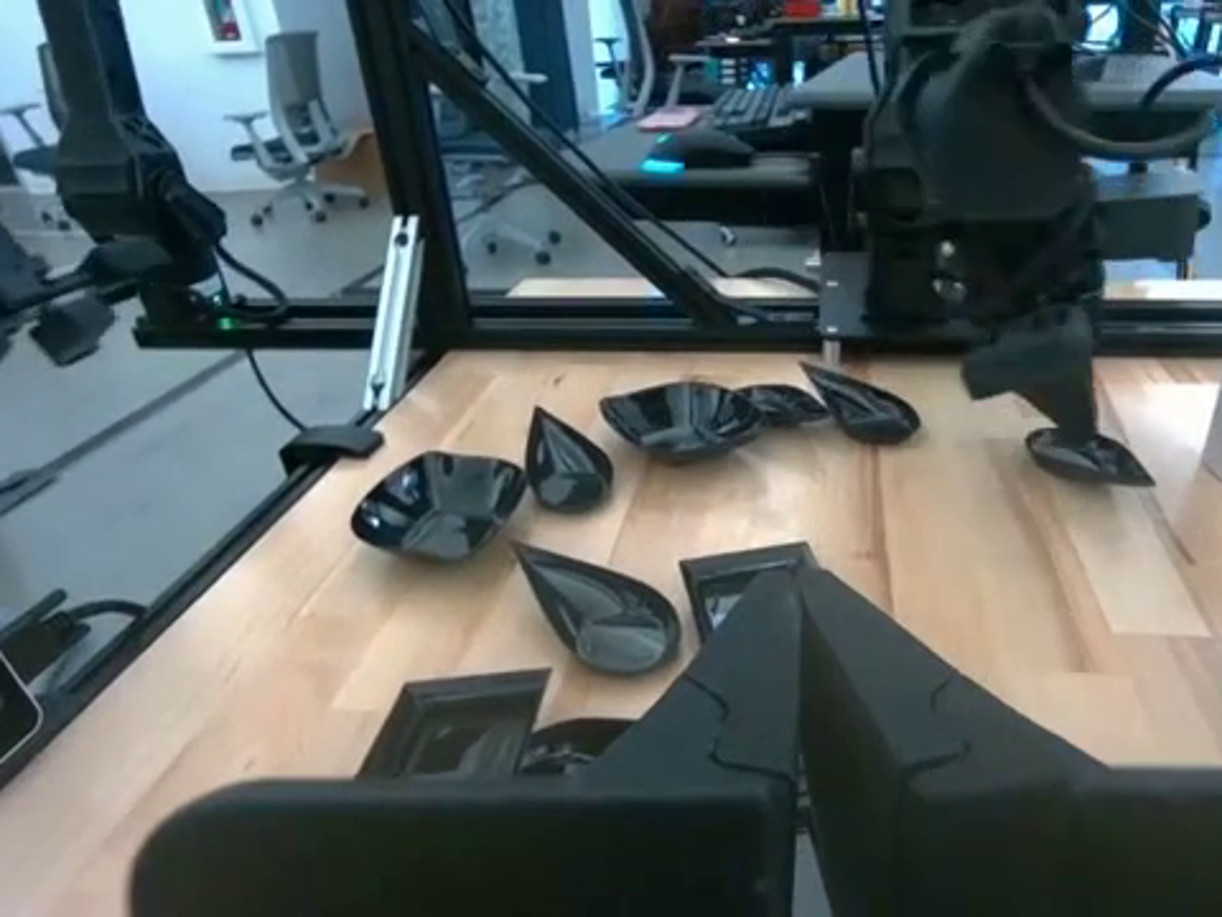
**Ignore everything else; how wide is the black teardrop plate @ x=568, y=467? Roughly is fine. Tell me briefly.**
Around 5 cm across.

**What's the actual width across the dark plate @ x=439, y=505? Roughly is fine. Tell me briefly.**
About 8 cm.

**In terms of distance to the camera, which is greater: the glossy black mini plate @ x=716, y=574 or the black teardrop plate @ x=568, y=467? Answer in a sentence.**
I think the black teardrop plate.

